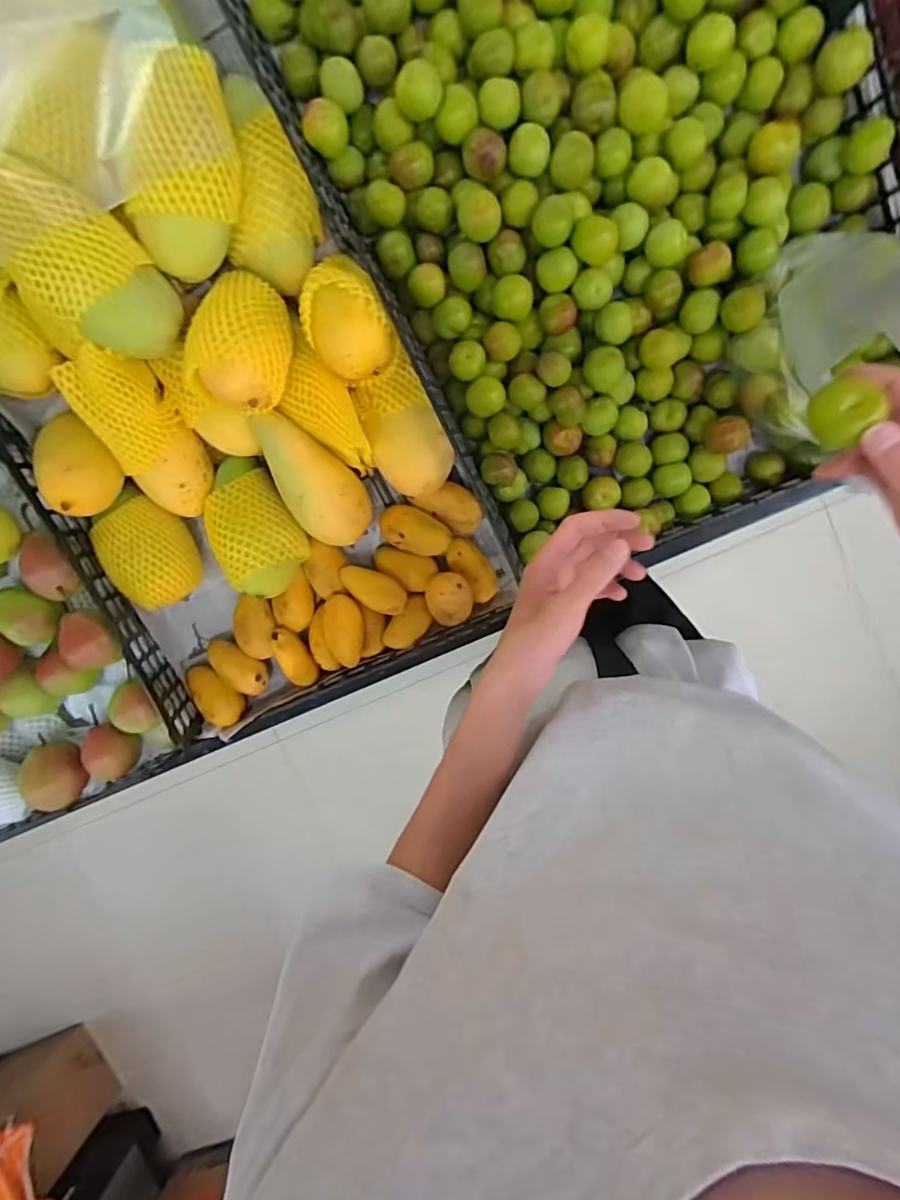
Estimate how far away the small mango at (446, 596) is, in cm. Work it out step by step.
Edges: (449, 571), (449, 627)
True size ≈ 6.2 cm
Size in pixels = 627 - 571 = 56 px
Focal length ≈ 530 px
Depth = focal length * true size / size in pixels = 530 * 6.2 / 56 = 58.7 cm
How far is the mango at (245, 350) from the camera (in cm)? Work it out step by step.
Edges: (238, 270), (238, 410)
True size ≈ 12.7 cm
Size in pixels = 410 - 270 = 140 px
Depth = focal length * true size / size in pixels = 530 * 12.7 / 140 = 48.1 cm
